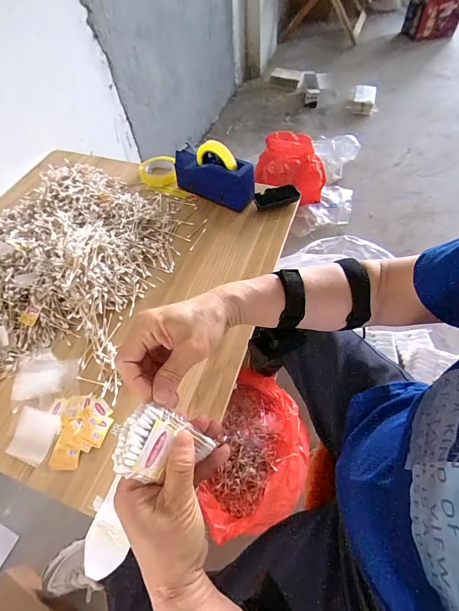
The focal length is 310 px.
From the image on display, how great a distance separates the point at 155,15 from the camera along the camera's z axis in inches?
48.21

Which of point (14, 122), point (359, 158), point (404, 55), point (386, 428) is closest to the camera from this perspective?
point (386, 428)

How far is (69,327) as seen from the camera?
0.638 m

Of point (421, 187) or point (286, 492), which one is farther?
point (421, 187)

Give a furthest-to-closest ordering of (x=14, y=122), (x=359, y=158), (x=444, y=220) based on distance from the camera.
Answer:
1. (x=359, y=158)
2. (x=444, y=220)
3. (x=14, y=122)

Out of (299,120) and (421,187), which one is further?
(299,120)

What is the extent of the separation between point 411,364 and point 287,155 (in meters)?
1.004

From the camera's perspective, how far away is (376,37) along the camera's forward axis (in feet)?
6.545

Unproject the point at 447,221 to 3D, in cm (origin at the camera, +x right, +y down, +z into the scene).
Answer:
(100.5, -38.8, 142.3)

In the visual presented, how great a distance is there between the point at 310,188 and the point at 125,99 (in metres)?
0.864

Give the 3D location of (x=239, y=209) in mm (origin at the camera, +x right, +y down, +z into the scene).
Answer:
(27, -249, 802)

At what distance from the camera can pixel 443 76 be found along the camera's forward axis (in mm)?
1807

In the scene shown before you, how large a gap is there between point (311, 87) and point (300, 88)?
58 mm

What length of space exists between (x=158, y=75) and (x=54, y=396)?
4.702 feet

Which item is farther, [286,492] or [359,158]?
[359,158]

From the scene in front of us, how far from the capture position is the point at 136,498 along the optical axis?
240 millimetres

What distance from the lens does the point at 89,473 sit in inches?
19.59

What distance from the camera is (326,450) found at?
56.0 cm

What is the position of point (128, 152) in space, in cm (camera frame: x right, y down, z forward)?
(-44.1, -66.9, 135.5)

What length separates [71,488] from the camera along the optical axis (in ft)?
1.592

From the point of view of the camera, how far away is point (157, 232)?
76.8 centimetres

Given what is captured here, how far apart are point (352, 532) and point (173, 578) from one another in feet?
0.881

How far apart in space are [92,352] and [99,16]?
1.118 m
